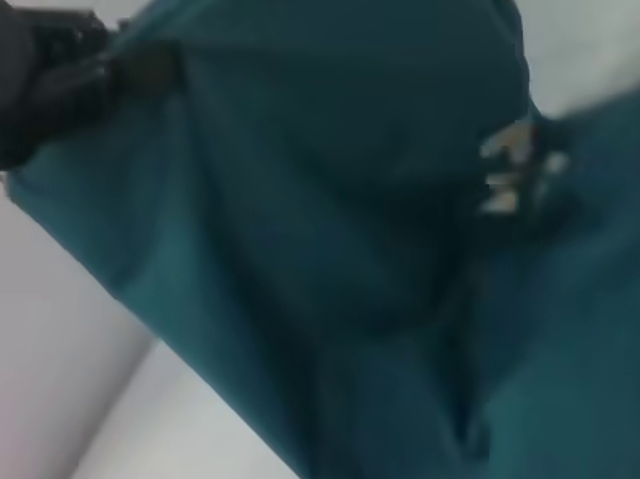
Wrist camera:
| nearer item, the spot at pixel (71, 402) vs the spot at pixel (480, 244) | The spot at pixel (480, 244). |
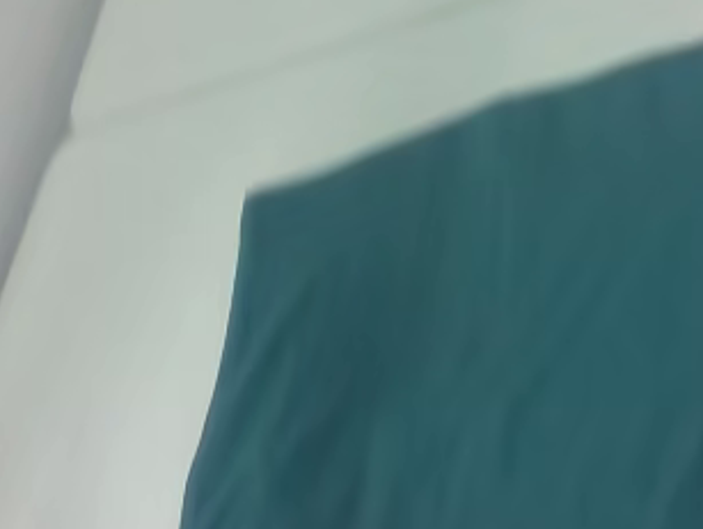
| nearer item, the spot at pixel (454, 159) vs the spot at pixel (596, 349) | The spot at pixel (596, 349). |
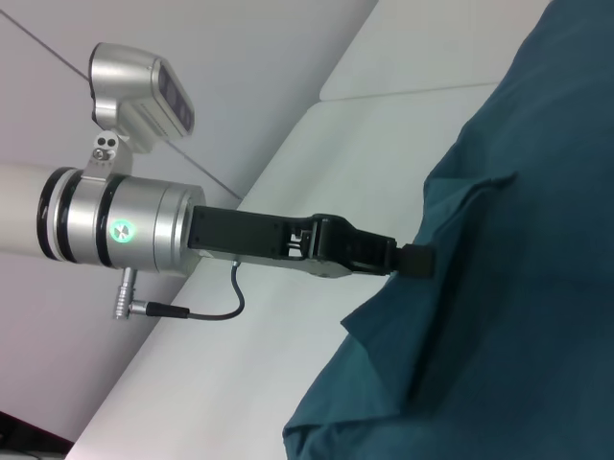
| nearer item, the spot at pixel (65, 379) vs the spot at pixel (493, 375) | The spot at pixel (493, 375). |
